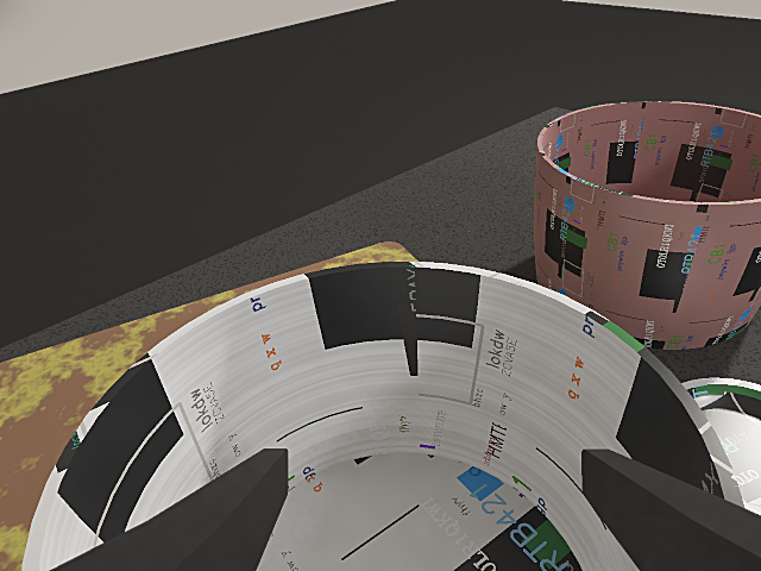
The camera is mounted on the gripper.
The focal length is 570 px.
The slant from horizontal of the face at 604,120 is 90 deg.
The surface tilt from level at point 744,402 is 40 deg.
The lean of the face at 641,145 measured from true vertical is 2 deg.
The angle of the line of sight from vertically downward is 55 deg.
